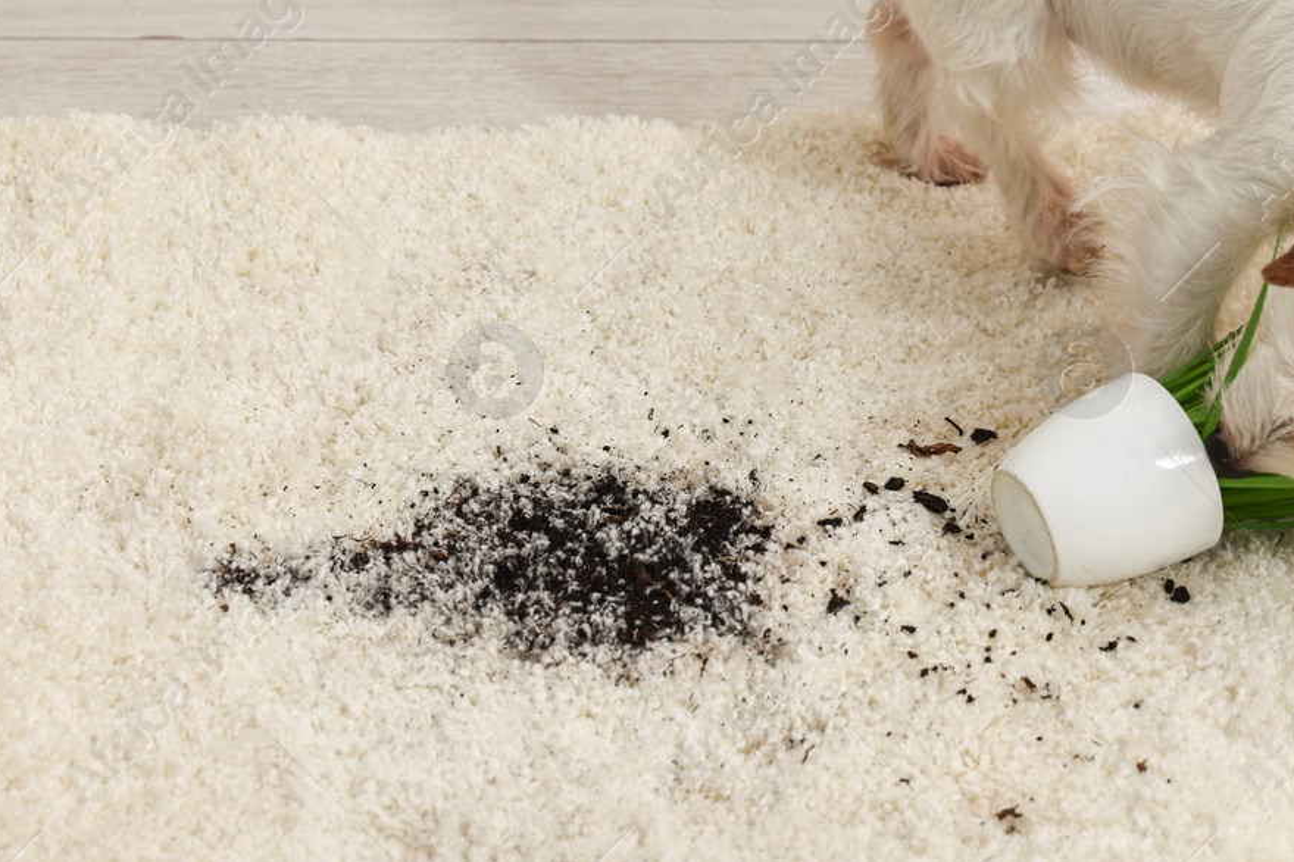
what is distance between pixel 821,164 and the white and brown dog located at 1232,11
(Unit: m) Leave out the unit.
0.311

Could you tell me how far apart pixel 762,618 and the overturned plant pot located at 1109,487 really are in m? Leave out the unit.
0.150

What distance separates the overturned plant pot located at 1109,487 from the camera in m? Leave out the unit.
1.051

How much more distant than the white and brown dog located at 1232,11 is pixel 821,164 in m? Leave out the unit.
0.253

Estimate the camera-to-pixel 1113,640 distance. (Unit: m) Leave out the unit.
1.067

